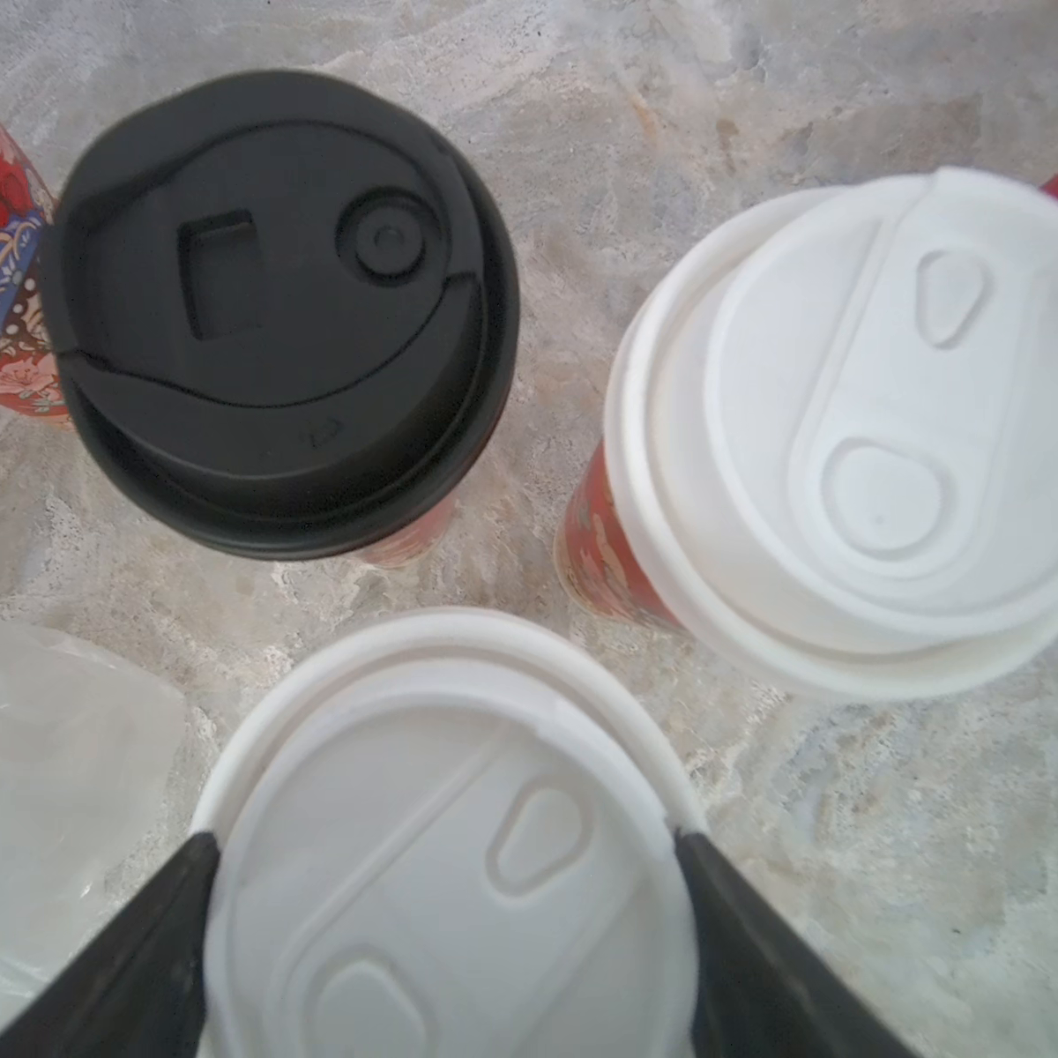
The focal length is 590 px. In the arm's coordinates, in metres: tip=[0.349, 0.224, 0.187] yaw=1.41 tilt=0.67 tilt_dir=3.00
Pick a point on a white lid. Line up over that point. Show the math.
White lid: pixel (427, 808)
Spot straight below the gripper: (462, 867)
Offset right in the picture ≈ -0.006 m
Offset up in the picture ≈ 0.010 m
Picture right, in the arm's axes = (cos(yaw), sin(yaw)) = (cos(1.41), sin(1.41)) = (0.160, 0.987)
Picture up, in the arm's axes = (-sin(yaw), cos(yaw)) = (-0.987, 0.160)
Move = offset right · picture right + offset up · picture up = -0.006 · (0.160, 0.987) + 0.010 · (-0.987, 0.160) = (-0.011, -0.004) m
New position = tip + move = (0.349, 0.224) + (-0.011, -0.004) = (0.338, 0.220) m
Distance to move = √((-0.011)² + (-0.004)²) = 0.012 m
Lined up already (within 0.02 m)? 0.012 < 0.02, so yes
